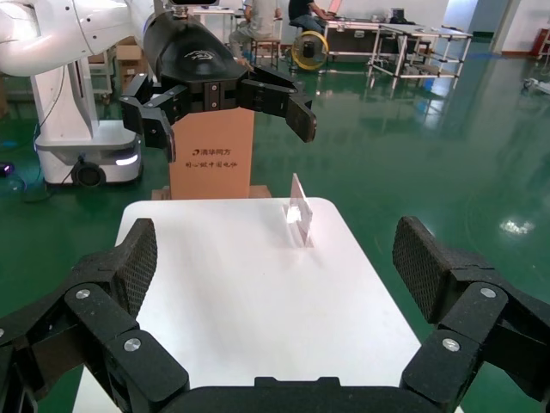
Measured from the camera, the closer of point column 30, row 359 and the orange-brown carton at column 211, row 164 is point column 30, row 359.
Point column 38, row 363 appears at a camera distance of 0.1 m.
The image puts point column 513, row 167 at a depth of 2.7 m.
The z-distance from the camera to point column 429, row 179 is 2.5 m.
The z-distance from the camera to point column 540, row 245 is 2.0 m.
Checking point column 198, row 162 against point column 53, row 308, the farther from the camera turns out to be point column 198, row 162.
The actual distance between point column 198, row 162 and point column 30, row 359 is close to 1.6 m.
